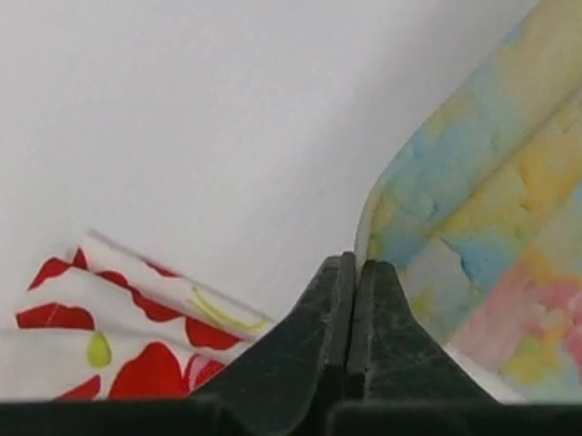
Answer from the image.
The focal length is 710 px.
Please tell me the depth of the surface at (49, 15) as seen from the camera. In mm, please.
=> 275mm
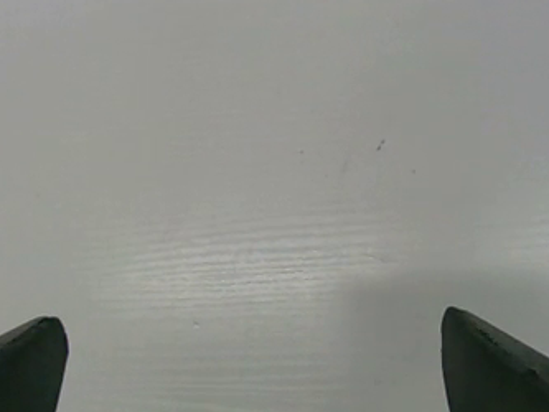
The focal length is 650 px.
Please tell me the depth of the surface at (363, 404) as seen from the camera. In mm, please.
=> 292mm
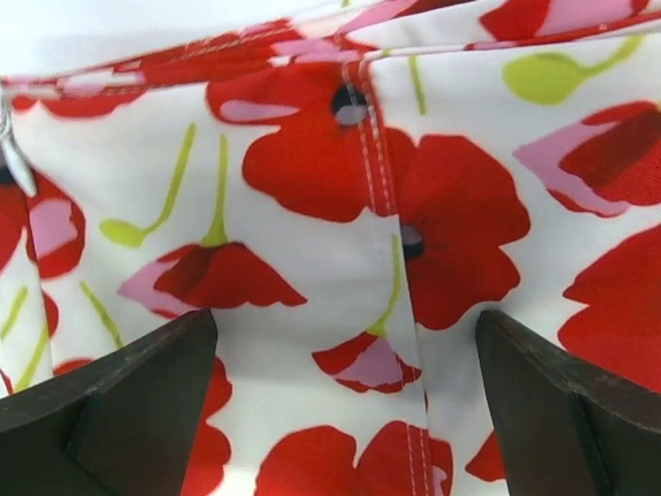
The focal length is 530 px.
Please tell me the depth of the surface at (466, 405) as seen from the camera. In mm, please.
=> 144mm
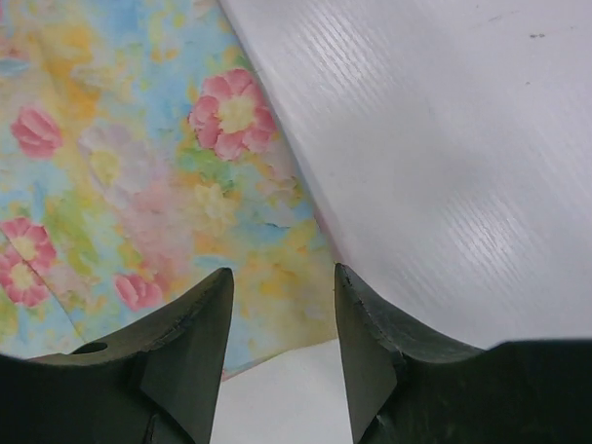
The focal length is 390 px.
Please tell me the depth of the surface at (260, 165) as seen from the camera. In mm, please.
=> 216mm
